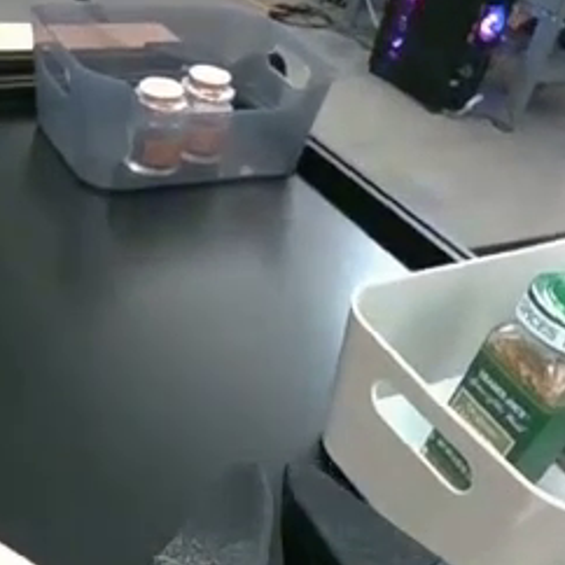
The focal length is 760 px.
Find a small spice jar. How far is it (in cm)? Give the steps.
Pixel: (159, 124)
Edges: (152, 176), (165, 79)
Span in pixels = sqrt((165 - 152)^2 + (176 - 79)^2) = 98 px
Real span: about 6.5 cm
Depth = focal length * real span / span in pixels = 760 * 6.5 / 98 = 50.4 cm
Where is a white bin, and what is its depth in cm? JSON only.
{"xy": [517, 531], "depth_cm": 27.4}
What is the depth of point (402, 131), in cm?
295.0
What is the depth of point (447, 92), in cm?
310.0
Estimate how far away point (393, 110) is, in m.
3.109
